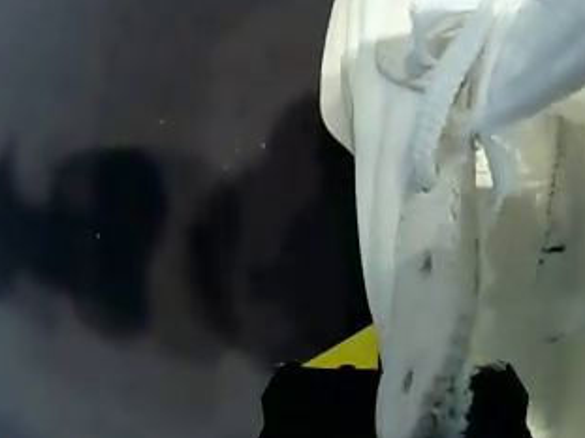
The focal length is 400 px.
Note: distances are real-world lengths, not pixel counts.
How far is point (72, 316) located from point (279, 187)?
0.17 metres

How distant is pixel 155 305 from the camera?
20.5 cm

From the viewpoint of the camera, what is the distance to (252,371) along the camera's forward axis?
19.5 cm

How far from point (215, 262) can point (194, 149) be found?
5.5 cm

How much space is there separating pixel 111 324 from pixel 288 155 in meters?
0.15

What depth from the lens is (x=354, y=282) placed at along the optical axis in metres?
0.17

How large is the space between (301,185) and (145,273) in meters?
0.10

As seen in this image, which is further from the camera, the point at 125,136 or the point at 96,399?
the point at 96,399

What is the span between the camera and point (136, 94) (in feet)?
0.65

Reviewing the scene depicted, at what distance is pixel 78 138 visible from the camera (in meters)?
0.21

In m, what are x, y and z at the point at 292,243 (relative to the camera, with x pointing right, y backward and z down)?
(0.000, -0.182, 0.011)

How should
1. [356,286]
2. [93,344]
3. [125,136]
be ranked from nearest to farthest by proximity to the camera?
[356,286]
[125,136]
[93,344]

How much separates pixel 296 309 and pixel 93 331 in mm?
137

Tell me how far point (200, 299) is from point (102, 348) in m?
0.09

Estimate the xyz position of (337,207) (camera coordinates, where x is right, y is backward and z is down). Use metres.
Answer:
(0.020, -0.175, -0.005)

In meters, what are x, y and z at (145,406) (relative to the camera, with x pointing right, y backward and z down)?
(-0.098, -0.218, 0.116)

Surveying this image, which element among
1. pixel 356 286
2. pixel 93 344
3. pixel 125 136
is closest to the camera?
pixel 356 286

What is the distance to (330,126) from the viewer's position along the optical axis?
6.60 inches

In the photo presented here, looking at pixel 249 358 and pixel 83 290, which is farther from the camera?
pixel 83 290

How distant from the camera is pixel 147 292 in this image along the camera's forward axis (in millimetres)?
205

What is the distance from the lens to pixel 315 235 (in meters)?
0.18

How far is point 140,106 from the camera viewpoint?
19.6 cm

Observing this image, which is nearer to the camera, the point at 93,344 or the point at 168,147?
the point at 168,147
